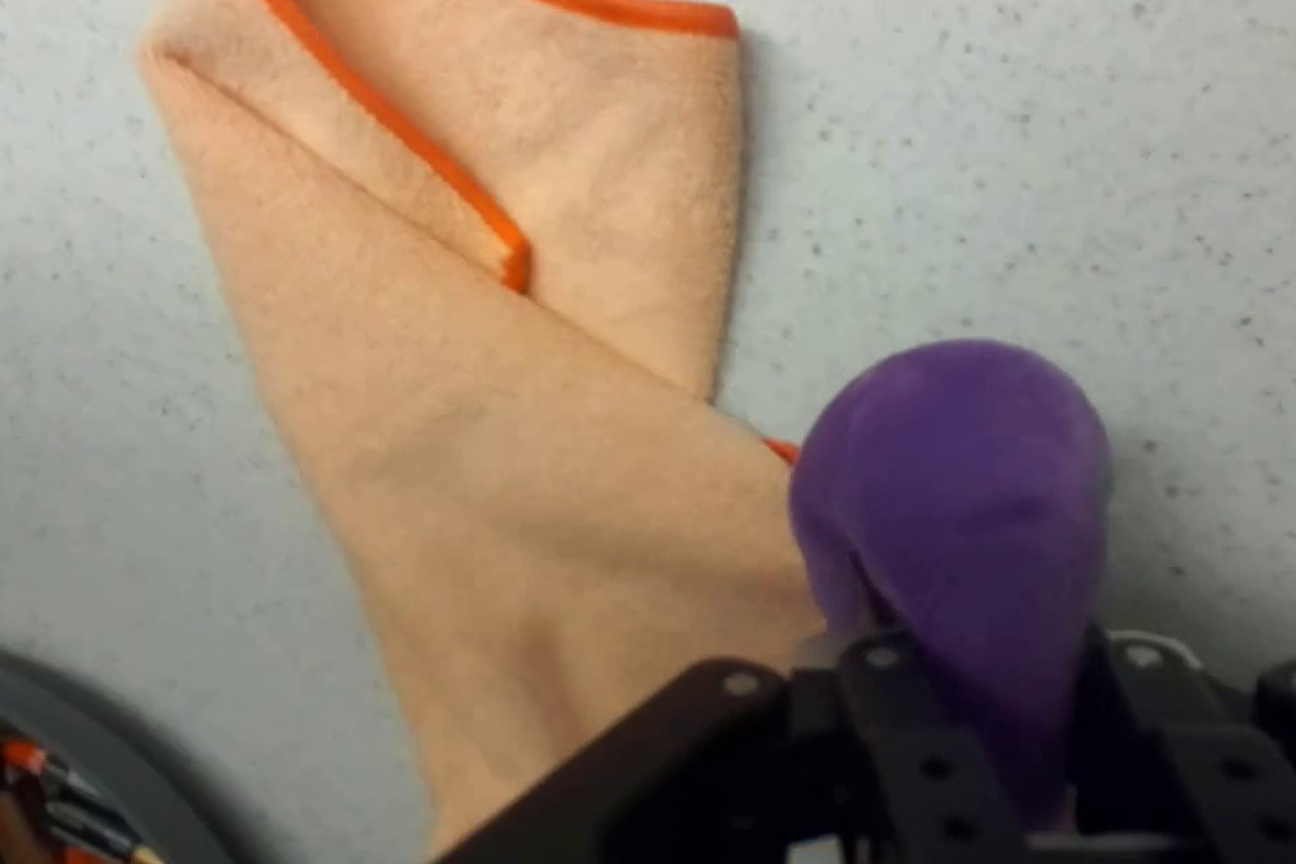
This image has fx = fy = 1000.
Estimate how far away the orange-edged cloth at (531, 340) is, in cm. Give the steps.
Physical span ≈ 10.8 cm
Opposite edges: (281, 432), (729, 268)
Span in pixels = sqrt((729 - 281)^2 + (432 - 268)^2) = 477 px
Distance from the camera = focal length * physical span / span in pixels = 1000 * 10.8 / 477 = 22.6 cm
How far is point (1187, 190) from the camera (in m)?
0.19
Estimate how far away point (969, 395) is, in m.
0.14
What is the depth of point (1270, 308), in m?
0.19
